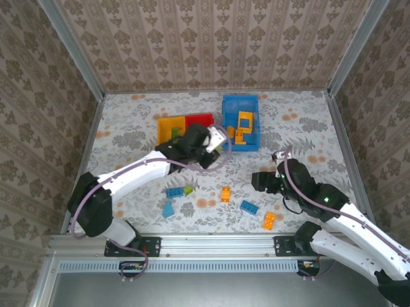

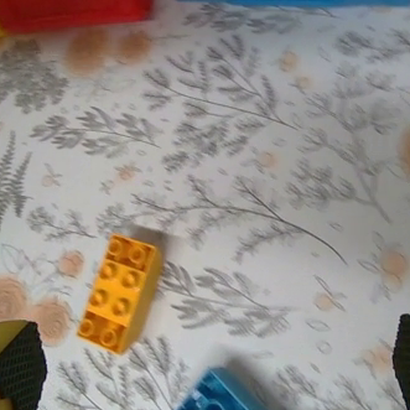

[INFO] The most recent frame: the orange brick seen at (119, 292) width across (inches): 1.4
